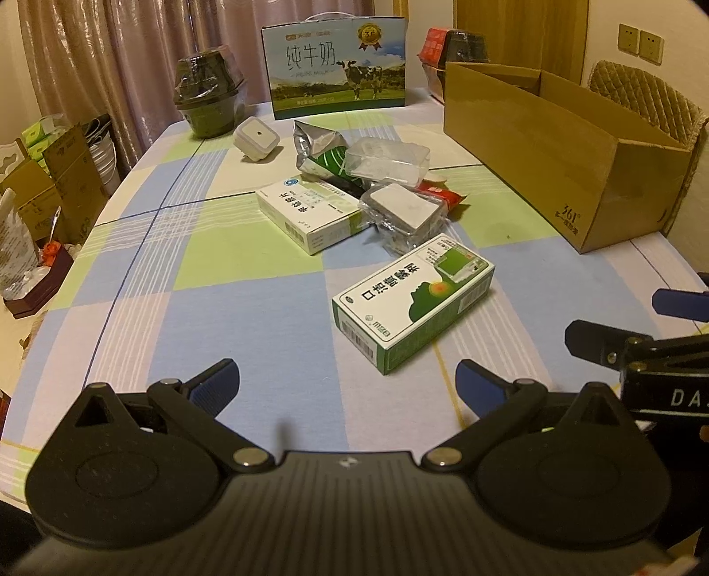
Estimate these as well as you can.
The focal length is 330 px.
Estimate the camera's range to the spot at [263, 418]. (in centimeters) 19.4 cm
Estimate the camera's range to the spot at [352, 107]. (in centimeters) 60.7 cm
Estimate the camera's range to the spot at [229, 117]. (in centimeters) 55.9 cm
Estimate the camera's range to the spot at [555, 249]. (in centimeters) 29.0 cm
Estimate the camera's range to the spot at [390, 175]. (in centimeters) 34.2 cm
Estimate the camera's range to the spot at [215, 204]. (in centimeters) 39.1 cm
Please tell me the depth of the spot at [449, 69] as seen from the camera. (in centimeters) 41.8 cm
